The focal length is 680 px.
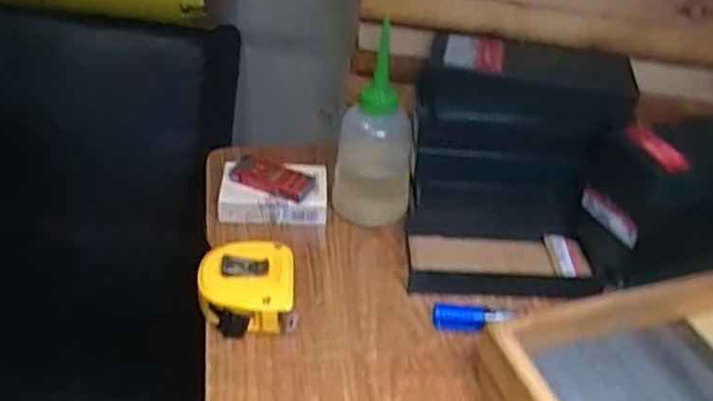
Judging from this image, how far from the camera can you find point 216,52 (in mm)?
765

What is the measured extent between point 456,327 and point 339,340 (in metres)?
0.085

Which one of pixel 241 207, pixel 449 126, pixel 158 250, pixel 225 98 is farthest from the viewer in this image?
pixel 158 250

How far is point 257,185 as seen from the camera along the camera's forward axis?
0.566m

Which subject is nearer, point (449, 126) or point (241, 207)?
point (449, 126)

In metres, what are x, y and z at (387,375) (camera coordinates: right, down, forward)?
(0.021, 0.116, 0.451)

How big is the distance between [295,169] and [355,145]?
0.221 ft

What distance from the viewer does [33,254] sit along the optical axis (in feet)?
3.135

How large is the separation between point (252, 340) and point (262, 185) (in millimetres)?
146

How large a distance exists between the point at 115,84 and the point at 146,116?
56 millimetres

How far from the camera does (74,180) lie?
0.904 metres

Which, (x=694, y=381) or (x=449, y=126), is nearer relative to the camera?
(x=694, y=381)

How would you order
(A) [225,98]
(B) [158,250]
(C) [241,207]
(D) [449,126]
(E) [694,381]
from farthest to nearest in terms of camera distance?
(B) [158,250] > (A) [225,98] > (C) [241,207] > (D) [449,126] > (E) [694,381]

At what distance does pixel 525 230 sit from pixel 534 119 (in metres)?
0.101

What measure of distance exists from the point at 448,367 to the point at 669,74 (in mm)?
293

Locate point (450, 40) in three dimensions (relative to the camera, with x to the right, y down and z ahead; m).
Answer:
(0.071, -0.121, 0.513)

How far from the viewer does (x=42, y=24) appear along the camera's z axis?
0.780 metres

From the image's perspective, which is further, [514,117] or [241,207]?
[241,207]

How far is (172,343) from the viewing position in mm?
1041

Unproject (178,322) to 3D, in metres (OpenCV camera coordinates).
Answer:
(-0.265, 0.181, 1.008)

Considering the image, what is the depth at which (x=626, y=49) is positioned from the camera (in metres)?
0.535

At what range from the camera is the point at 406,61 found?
1.898 feet

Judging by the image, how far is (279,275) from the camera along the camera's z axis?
0.479 m
